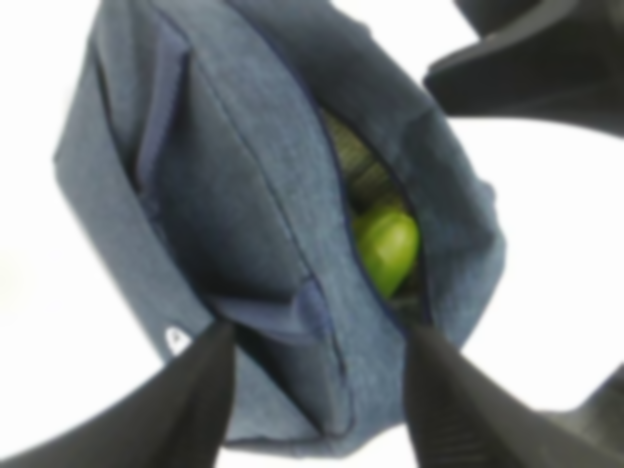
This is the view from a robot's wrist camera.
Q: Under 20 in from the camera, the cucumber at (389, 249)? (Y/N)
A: Y
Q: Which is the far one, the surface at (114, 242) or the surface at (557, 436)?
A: The surface at (114, 242)
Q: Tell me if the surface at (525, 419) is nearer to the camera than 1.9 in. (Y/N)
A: N
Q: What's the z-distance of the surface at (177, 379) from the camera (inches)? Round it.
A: 3 in
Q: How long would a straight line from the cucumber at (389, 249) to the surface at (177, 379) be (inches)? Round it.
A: 6 in
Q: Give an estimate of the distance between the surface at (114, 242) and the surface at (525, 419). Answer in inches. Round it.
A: 8 in
